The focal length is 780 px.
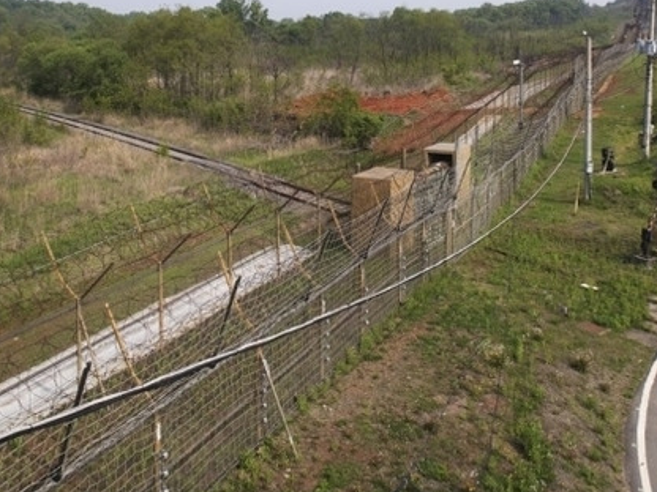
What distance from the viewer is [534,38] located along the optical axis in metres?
75.1

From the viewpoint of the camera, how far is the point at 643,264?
14658mm

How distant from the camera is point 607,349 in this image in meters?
11.4

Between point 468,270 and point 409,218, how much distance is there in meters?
1.45

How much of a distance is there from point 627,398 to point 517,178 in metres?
10.7

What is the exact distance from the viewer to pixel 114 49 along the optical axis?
44862 millimetres

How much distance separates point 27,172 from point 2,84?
113 feet

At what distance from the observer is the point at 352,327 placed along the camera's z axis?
34.7 feet

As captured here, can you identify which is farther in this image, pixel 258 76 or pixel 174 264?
pixel 258 76

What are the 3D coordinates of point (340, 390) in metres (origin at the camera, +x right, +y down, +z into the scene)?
(0.15, 1.78, 9.51)

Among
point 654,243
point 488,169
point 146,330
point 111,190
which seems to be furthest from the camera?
point 111,190

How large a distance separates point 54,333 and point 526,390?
703 centimetres

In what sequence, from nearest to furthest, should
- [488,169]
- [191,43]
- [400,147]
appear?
[488,169] < [400,147] < [191,43]

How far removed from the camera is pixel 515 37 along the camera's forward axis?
7310 centimetres

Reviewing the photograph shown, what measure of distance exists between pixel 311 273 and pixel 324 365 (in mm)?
1617

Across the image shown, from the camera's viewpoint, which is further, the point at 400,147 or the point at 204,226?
the point at 400,147

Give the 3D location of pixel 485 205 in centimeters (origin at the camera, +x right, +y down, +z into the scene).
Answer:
(332, -85, 1639)

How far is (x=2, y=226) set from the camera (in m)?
19.3

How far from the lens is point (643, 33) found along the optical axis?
29742mm

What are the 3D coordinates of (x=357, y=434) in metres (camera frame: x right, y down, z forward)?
(0.32, 2.08, 8.51)

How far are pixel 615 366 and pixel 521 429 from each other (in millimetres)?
2869

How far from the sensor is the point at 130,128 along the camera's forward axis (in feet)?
129
